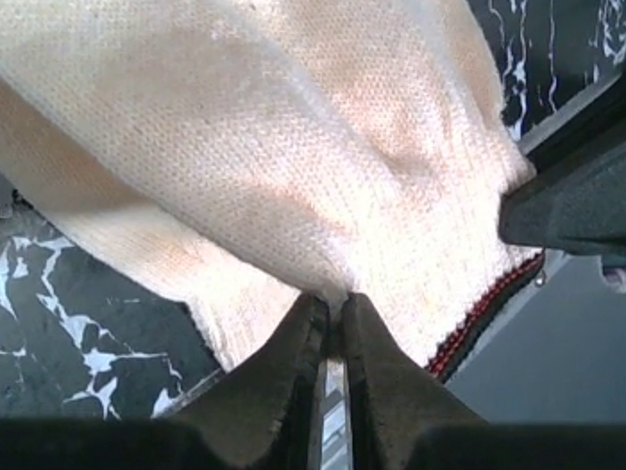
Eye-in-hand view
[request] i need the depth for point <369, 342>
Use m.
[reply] Maybe 0.110 m.
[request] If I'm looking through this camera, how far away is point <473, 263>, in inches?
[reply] Looks like 6.8 in.
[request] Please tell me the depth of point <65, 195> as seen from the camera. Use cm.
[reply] 14.3 cm from the camera.
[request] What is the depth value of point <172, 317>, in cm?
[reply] 21.0 cm, roughly.
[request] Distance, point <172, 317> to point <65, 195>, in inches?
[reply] Close to 3.0 in.
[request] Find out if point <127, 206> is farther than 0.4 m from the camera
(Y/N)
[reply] N
